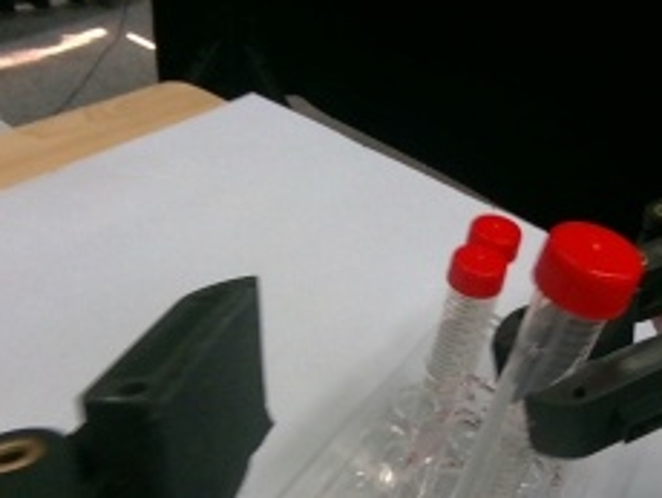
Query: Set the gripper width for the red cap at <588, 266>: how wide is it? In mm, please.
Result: 20 mm
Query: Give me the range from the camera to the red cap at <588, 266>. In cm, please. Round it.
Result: 12 cm
